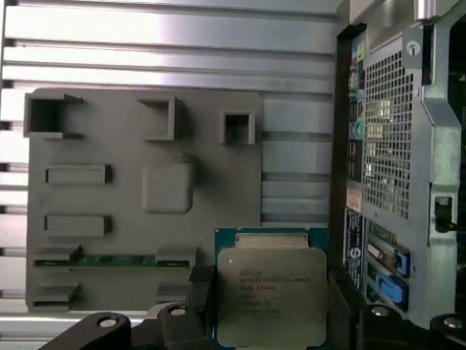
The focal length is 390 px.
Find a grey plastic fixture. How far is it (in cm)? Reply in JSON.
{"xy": [146, 184], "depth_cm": 23.1}
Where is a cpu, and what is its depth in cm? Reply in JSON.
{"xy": [271, 293], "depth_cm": 14.9}
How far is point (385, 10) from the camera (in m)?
0.29
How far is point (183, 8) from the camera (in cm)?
38.1
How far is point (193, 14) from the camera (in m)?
0.38
